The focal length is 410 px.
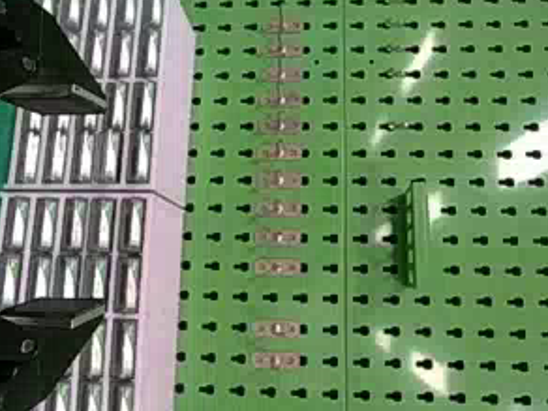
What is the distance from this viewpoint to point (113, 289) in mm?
535

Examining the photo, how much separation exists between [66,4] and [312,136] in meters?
0.440

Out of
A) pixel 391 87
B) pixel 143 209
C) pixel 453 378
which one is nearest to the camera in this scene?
pixel 143 209

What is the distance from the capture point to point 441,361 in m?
0.640

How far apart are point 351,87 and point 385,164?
0.507 ft

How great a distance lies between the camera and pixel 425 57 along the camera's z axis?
0.732 m

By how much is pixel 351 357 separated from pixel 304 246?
19.4 cm

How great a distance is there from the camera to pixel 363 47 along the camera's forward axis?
0.745 m

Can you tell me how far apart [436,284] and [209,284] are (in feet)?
1.237

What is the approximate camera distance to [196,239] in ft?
2.306

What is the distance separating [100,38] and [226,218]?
34.1 centimetres

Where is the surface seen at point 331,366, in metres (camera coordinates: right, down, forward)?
(0.092, 0.259, 0.648)

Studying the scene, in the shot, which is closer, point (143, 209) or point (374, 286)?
point (143, 209)

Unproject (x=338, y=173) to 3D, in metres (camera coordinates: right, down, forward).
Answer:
(0.112, -0.055, 0.705)

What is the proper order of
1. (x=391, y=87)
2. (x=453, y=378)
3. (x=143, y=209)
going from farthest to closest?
(x=391, y=87)
(x=453, y=378)
(x=143, y=209)

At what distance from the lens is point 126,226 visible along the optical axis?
551 mm

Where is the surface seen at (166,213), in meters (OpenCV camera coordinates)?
(-0.165, 0.011, 0.621)

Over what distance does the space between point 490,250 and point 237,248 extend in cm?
42.3

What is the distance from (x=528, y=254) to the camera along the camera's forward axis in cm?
65.9

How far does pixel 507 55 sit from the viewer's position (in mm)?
721

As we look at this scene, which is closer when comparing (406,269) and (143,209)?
(143,209)

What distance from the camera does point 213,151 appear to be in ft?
2.394

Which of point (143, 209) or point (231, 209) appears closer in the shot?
point (143, 209)
